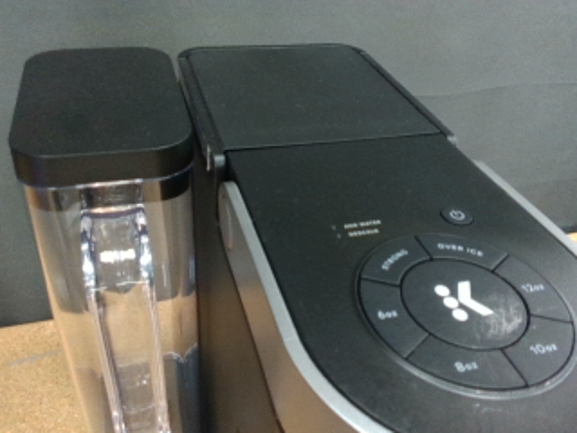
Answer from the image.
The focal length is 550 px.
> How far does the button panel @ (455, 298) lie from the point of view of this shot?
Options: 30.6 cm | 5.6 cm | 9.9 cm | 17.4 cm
17.4 cm
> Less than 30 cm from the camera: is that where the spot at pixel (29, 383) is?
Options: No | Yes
No
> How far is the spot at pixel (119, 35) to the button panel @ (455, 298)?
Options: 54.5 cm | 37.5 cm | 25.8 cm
37.5 cm
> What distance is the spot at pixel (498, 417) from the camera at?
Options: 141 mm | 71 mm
141 mm
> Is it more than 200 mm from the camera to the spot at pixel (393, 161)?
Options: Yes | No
Yes
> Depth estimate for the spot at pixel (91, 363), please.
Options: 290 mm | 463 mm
290 mm
